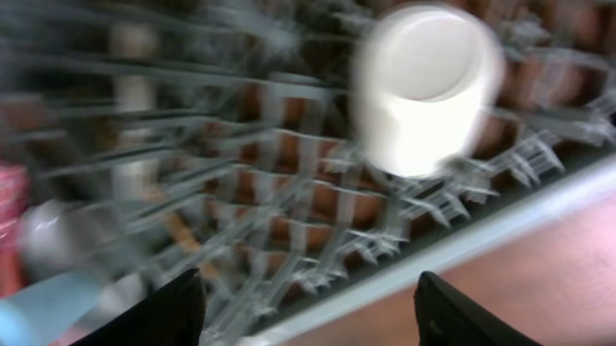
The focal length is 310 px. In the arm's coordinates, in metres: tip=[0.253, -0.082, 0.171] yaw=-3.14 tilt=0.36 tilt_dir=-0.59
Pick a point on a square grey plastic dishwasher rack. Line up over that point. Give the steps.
Square grey plastic dishwasher rack: at (253, 54)
Spot straight below the gripper: (368, 171)
Gap right in the picture: about -0.098 m
Gap up in the picture: about 0.092 m
Picture right, in the arm's axes = (cos(yaw), sin(yaw)) = (cos(-3.14), sin(-3.14)) = (-1.000, -0.002)
Picture up, in the arm's axes = (-sin(yaw), cos(yaw)) = (0.002, -1.000)
Move = gap right * picture right + gap up * picture up = -0.098 * (-1.000, -0.002) + 0.092 * (0.002, -1.000) = (0.098, -0.092) m
Target = tip + move = (0.253, -0.082) + (0.098, -0.092) = (0.351, -0.174) m
Length of the move = sqrt(0.098^2 + (-0.092)^2) = 0.134 m
Lined up before the move (within 0.02 m)? 0.134 >= 0.02, so no
